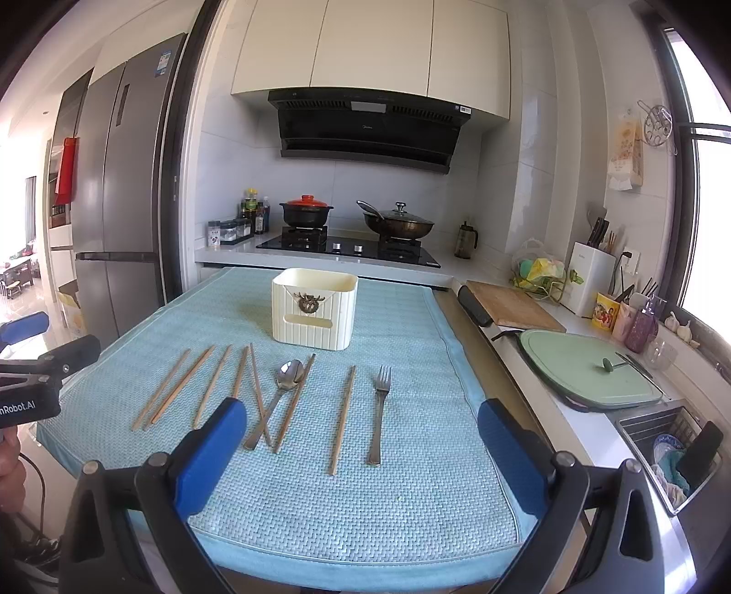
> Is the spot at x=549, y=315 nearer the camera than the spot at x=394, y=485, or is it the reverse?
The spot at x=394, y=485
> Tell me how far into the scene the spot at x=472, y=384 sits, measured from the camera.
48.9 cm
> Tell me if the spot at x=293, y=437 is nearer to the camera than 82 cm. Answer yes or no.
Yes
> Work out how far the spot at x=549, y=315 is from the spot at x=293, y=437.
71.5 cm
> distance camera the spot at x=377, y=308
77.2 cm
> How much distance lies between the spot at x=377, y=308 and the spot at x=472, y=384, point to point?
35.9 cm
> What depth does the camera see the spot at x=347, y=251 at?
111.5 cm
